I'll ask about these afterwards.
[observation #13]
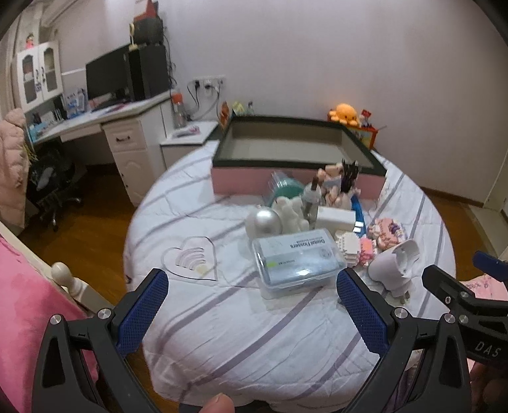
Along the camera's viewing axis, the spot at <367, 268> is 20.9 centimeters out.
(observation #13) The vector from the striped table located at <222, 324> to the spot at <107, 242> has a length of 134.3 centimeters.
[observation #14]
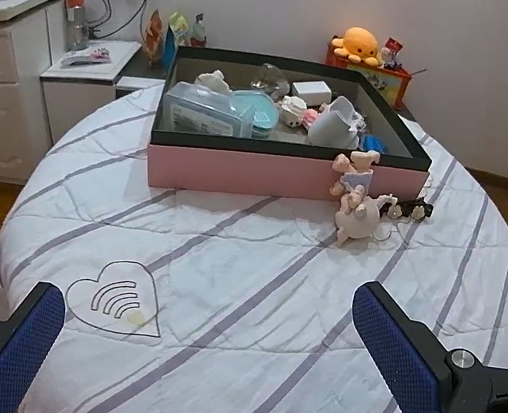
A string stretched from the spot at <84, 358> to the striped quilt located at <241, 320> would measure 10.9 centimeters.
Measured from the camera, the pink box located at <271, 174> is 31.8 centimeters away.
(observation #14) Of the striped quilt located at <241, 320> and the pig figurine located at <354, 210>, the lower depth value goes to the striped quilt.
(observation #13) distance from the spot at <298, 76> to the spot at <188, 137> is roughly 85.4 centimeters
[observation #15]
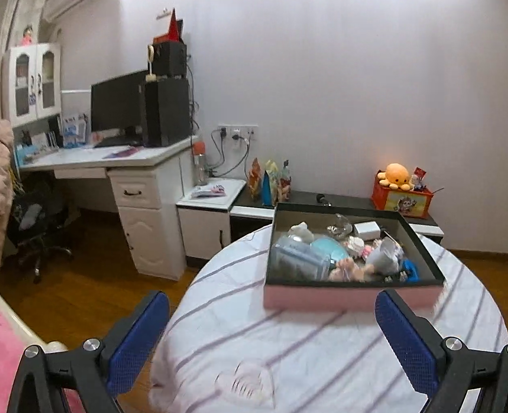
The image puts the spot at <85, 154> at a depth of 132.2 centimeters.
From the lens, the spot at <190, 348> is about 27.1 centimeters away.
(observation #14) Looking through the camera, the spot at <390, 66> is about 131.4 centimeters away.
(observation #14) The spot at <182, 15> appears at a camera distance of 127.4 centimeters.
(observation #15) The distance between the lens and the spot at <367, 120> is 128.4 centimeters.
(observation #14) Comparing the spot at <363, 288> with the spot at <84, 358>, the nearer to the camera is the spot at <363, 288>.
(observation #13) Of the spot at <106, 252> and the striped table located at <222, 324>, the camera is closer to the striped table located at <222, 324>.
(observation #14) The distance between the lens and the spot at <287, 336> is 23.1 centimeters.
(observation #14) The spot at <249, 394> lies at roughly 19.5 centimeters from the camera.
